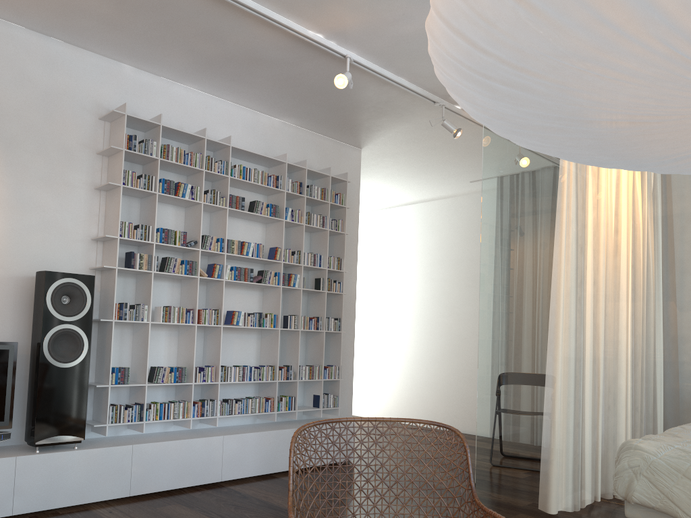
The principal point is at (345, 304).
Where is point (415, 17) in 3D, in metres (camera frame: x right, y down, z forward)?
(0.38, -1.57, 3.28)

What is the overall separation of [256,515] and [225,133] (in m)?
2.77

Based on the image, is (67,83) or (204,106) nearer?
(67,83)

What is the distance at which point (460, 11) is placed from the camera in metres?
1.01

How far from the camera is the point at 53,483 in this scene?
3.28 m

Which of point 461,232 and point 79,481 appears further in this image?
point 461,232

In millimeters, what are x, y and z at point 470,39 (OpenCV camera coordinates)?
(221, -471, 1061)

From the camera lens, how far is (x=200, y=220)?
4.11 m

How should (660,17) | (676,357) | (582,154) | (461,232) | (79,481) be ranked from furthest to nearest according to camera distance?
(461,232), (79,481), (676,357), (582,154), (660,17)

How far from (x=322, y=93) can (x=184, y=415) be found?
8.14 ft

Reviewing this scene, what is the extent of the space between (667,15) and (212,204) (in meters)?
3.62

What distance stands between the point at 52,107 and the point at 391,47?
2096mm

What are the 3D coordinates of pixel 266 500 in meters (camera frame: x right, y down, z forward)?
(-0.49, 1.21, 3.68)

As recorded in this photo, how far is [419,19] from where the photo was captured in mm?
3300

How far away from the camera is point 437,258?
721 cm

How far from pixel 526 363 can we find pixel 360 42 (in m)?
2.16

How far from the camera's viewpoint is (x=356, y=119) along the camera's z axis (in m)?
4.81

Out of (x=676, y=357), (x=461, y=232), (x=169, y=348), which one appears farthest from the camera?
(x=461, y=232)

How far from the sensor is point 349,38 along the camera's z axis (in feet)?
11.6

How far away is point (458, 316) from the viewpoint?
22.8ft

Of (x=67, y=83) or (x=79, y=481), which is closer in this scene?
(x=79, y=481)

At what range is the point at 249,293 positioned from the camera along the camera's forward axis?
4650 millimetres

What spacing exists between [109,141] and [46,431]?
1.86m
